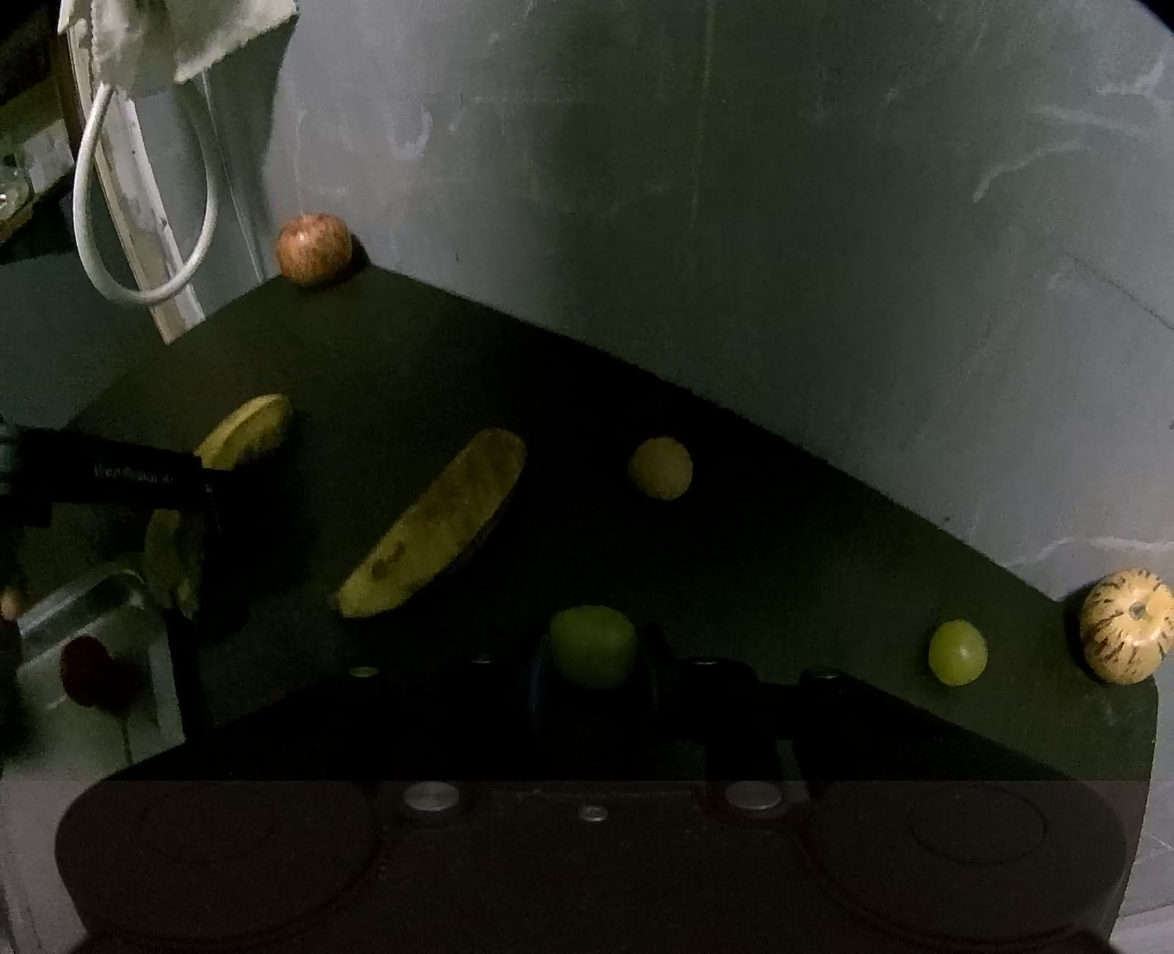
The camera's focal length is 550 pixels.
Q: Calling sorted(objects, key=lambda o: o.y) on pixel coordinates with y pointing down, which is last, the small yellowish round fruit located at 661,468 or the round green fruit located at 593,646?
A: the round green fruit
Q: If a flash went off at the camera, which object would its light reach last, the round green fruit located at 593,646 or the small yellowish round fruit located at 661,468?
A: the small yellowish round fruit
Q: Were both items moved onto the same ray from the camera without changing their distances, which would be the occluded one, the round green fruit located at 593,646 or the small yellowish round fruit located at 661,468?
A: the small yellowish round fruit
